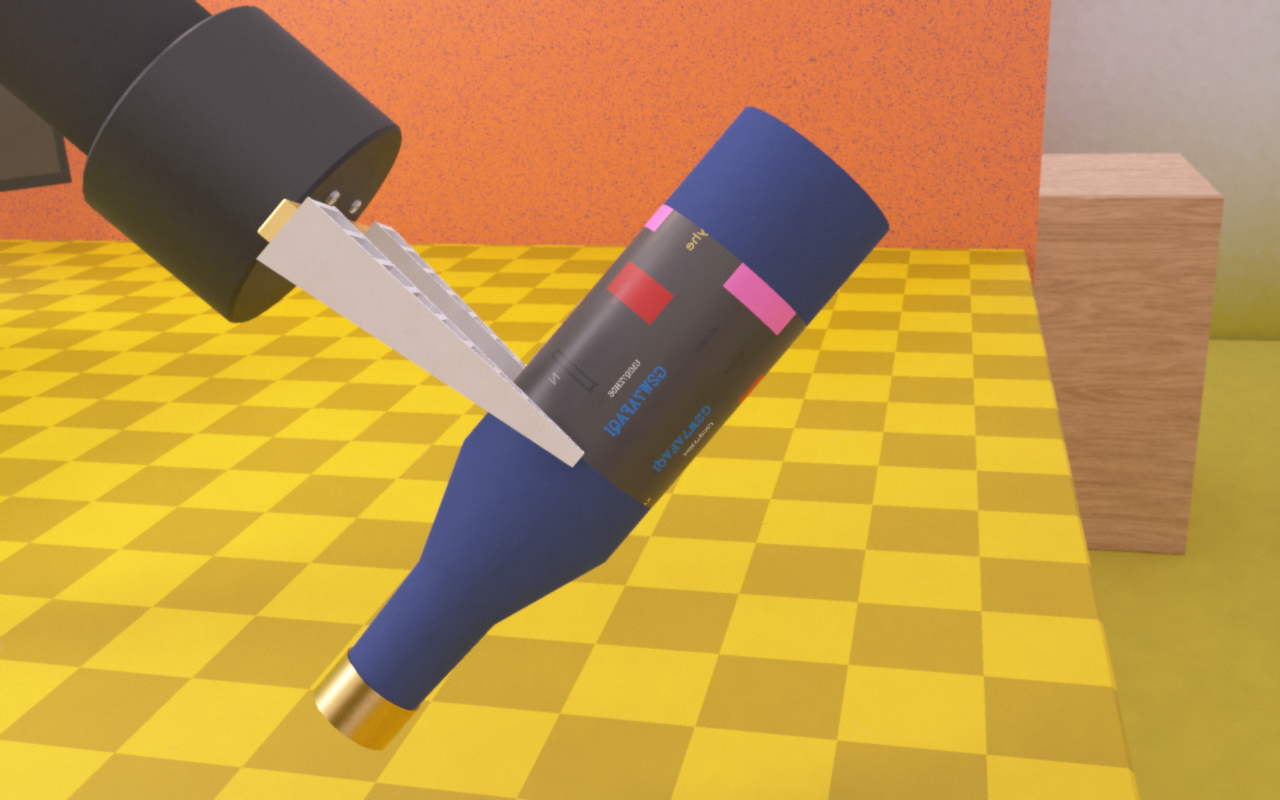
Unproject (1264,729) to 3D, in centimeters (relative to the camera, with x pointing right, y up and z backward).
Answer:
(83.3, -43.9, -170.9)

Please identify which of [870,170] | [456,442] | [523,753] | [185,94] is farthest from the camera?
[870,170]

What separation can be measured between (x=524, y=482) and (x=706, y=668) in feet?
0.61

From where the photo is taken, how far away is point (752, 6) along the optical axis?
1.20 m

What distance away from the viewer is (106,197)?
37.6 cm

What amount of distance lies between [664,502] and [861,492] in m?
0.11

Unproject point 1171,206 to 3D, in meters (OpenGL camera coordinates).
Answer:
(0.831, 0.303, -2.004)

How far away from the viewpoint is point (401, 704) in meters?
0.40

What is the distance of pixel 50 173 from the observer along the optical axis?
50.64 inches

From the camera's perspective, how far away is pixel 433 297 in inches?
17.25

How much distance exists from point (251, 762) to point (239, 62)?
264 mm

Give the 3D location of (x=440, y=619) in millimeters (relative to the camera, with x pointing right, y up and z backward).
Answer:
(-62, -68, -398)

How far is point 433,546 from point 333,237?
0.355 feet

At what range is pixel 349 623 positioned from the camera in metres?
0.58

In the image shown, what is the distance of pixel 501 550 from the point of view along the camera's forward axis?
38.8cm

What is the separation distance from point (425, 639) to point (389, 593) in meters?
0.22

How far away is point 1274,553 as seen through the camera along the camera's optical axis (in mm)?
2183

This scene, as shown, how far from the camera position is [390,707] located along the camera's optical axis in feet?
1.32

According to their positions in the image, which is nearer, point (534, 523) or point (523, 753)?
point (534, 523)

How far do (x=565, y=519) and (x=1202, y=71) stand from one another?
124.71 inches

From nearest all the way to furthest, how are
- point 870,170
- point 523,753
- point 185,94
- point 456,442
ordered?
point 185,94, point 523,753, point 456,442, point 870,170

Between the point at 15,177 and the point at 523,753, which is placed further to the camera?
the point at 15,177
